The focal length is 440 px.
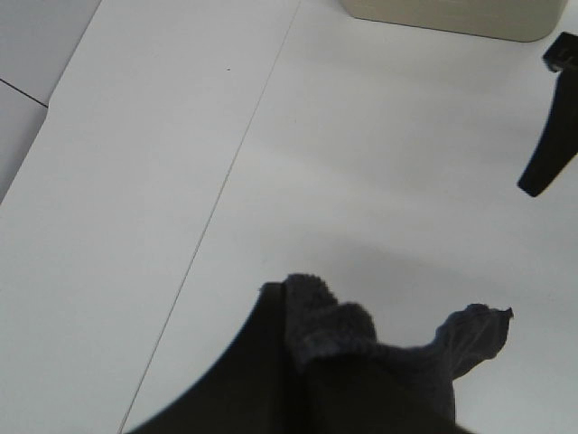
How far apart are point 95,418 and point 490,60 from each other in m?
0.774

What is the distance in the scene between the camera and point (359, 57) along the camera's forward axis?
70.1cm

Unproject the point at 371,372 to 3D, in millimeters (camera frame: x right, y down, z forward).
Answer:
(14, 30, 76)

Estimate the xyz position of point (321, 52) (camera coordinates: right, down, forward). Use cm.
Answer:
(5.7, -23.8, 73.9)

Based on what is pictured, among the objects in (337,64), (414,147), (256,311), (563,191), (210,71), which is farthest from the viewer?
(210,71)

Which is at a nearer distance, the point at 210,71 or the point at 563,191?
the point at 563,191

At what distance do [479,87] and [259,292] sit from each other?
410 millimetres

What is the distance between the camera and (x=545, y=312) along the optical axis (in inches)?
18.80

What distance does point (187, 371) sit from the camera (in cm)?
64.7

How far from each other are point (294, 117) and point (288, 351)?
641 millimetres

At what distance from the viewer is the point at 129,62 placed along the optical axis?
96.1cm

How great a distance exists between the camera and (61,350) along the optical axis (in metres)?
0.765

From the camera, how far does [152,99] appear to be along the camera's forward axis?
88.9cm

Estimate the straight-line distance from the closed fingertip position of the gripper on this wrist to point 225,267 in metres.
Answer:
0.572

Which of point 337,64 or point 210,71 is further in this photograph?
point 210,71

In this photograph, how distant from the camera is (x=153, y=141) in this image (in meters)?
0.846

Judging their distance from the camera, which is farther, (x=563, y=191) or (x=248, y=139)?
(x=248, y=139)

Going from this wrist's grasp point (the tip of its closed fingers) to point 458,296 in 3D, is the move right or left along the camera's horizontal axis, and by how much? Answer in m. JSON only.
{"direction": "right", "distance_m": 0.198}

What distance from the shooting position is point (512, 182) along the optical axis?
1.762 ft

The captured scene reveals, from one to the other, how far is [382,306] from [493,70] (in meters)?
0.344

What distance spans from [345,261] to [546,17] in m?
0.385

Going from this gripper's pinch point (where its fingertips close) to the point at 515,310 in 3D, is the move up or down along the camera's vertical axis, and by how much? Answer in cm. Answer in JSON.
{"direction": "down", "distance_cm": 9.2}

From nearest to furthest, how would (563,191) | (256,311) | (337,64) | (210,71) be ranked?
(256,311) < (563,191) < (337,64) < (210,71)

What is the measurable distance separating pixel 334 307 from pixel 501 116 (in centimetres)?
55.4

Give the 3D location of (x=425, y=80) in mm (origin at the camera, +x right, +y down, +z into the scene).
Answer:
(196, -165, 636)

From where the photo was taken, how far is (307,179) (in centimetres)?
66.8

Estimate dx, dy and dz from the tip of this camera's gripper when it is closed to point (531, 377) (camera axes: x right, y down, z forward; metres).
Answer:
(0.252, 0.154, 0.343)
